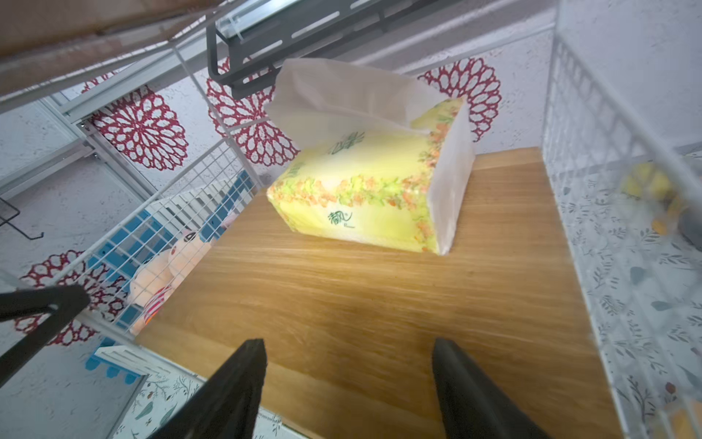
distance from camera to point 636,84 (inches) = 16
farther item, point 471,417 vs point 208,326 = point 208,326
estimated depth of point 544,333 (inches) = 5
larger camera distance point 380,212 or point 210,132 = point 210,132
point-to-point distance point 636,84–point 544,333 (inches) = 21
d(point 380,212, point 210,132) (inches) = 21
